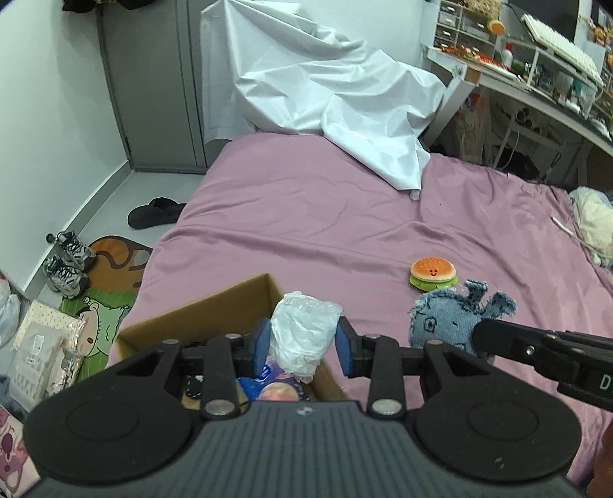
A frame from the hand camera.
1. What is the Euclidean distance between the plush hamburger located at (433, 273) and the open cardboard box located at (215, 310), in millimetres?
Roughly 246 millimetres
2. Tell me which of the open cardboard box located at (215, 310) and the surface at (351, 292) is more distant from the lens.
The surface at (351, 292)
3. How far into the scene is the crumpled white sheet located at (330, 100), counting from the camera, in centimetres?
Roughly 61.3 centimetres
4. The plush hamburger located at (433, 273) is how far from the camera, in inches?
Roughly 12.4 inches
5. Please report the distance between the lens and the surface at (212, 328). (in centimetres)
Roughly 25.9 centimetres
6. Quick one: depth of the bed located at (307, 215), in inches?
Roughly 16.8 inches
